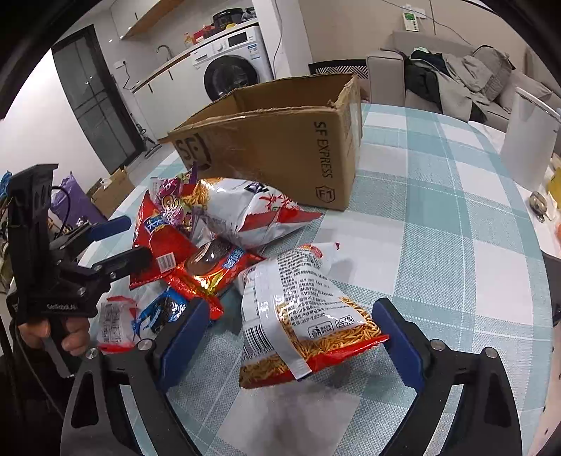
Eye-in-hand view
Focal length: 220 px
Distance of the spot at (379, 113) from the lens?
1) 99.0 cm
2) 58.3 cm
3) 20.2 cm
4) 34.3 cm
4) 34.3 cm
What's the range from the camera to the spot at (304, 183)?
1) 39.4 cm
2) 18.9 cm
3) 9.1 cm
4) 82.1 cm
2) 18.9 cm
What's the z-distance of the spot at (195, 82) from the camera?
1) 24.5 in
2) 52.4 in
2) 52.4 in
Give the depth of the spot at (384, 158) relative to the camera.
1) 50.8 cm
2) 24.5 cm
2) 24.5 cm
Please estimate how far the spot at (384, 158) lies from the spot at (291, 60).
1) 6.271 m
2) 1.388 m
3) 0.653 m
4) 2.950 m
2) 1.388 m
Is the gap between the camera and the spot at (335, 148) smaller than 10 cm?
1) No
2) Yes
1) No
